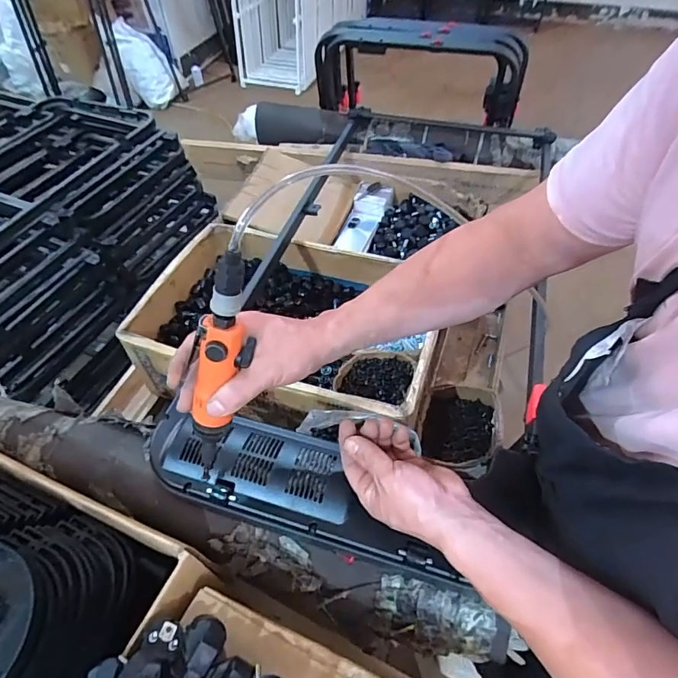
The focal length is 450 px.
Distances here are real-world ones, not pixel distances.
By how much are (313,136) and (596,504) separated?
3.692 feet

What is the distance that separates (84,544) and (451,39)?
1.209 meters

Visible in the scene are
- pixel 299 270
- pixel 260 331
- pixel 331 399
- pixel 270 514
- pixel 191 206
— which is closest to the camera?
pixel 260 331

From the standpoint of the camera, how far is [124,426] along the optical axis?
0.669 meters

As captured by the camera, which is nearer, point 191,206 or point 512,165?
point 512,165

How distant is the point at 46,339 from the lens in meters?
1.328

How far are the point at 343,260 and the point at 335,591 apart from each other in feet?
1.951

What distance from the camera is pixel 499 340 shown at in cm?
100.5

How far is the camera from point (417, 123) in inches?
44.21

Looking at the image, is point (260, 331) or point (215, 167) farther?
point (215, 167)

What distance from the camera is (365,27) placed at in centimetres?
110.7

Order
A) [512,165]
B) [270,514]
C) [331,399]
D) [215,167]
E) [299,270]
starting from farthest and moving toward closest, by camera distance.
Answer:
[215,167] > [512,165] > [299,270] > [331,399] > [270,514]

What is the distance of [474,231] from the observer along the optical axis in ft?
1.544

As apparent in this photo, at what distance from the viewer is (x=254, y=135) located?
134.8 centimetres

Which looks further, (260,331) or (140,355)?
(140,355)

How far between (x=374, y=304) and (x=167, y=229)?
1553 millimetres

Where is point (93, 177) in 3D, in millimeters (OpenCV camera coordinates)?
(-787, -516, 1455)

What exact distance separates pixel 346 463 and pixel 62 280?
1.188 m

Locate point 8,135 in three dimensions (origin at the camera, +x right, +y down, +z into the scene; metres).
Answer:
(-1.279, -0.789, 1.760)

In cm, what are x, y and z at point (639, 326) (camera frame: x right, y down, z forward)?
(22.4, -0.9, 33.9)

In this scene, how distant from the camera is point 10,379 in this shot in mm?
1261

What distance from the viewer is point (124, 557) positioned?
0.506 m

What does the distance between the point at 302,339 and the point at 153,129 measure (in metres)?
1.361
